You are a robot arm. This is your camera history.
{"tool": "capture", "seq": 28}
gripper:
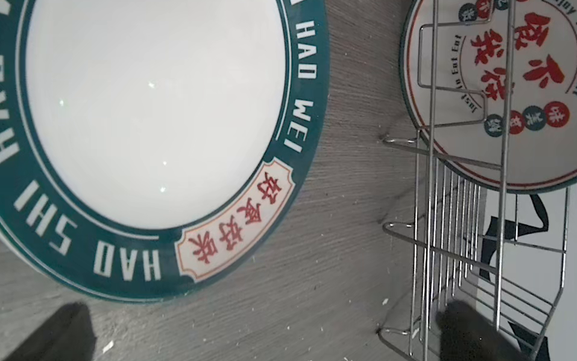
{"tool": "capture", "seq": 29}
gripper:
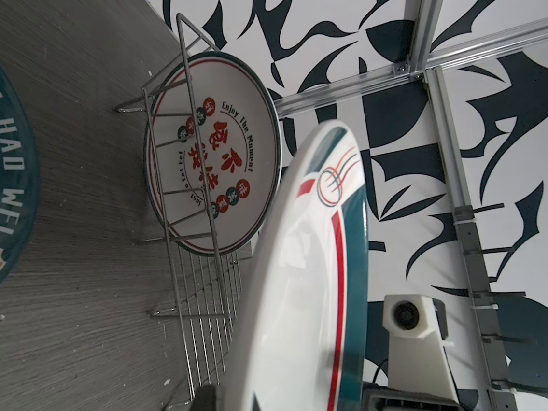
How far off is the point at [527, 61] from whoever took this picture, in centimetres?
About 76.9 centimeters
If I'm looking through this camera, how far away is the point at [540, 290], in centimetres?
About 68.5 centimeters
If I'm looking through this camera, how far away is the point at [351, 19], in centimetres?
About 65.6 centimeters
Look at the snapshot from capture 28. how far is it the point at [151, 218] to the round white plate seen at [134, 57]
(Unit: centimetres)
About 7.3 centimeters
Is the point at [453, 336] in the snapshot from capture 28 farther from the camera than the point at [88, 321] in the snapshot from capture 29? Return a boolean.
False
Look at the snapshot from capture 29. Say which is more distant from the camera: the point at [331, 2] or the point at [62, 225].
The point at [331, 2]
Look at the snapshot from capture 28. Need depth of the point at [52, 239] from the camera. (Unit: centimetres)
About 15.0 centimeters
